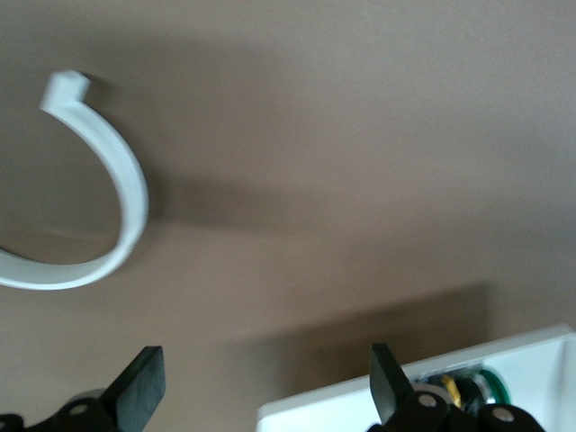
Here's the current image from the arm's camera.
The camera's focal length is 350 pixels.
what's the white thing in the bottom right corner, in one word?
box
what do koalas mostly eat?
koalas mostly eat eucalyptus leaves.
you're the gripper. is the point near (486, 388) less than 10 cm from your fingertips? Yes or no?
no
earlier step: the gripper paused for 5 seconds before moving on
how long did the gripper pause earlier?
it paused for 5 seconds.
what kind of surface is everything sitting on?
a plain brownish surface
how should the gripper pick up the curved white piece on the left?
pinch its thin edge gently
